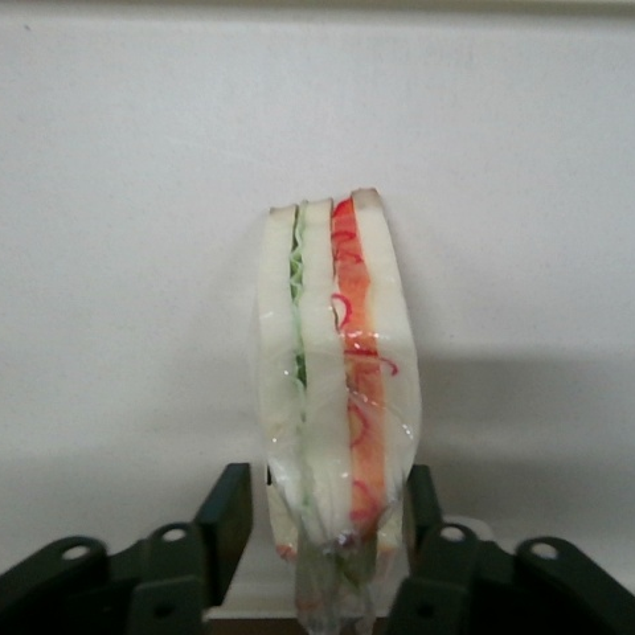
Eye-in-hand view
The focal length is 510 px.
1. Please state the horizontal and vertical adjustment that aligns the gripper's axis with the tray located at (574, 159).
100 mm to the right; 112 mm up
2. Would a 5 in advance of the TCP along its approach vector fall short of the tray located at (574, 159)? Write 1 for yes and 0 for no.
0
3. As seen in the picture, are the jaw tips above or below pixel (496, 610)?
above
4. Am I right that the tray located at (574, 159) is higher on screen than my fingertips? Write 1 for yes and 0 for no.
1
